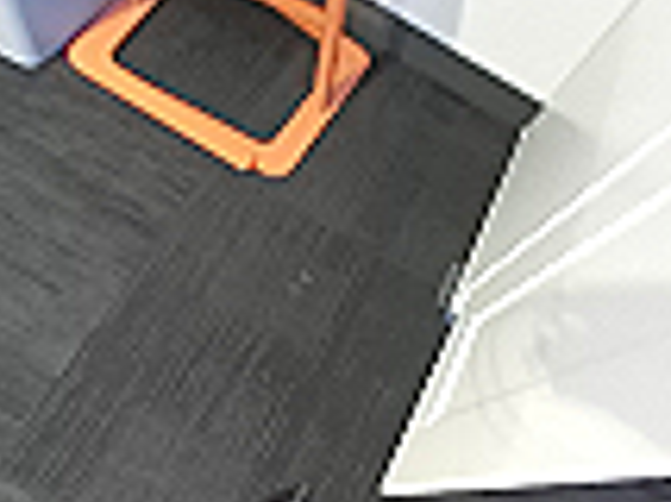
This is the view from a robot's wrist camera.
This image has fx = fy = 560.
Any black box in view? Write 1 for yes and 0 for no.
0
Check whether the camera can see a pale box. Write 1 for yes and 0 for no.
1
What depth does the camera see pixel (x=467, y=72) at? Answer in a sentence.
The estimated depth of pixel (x=467, y=72) from the camera is 125.8 centimetres.
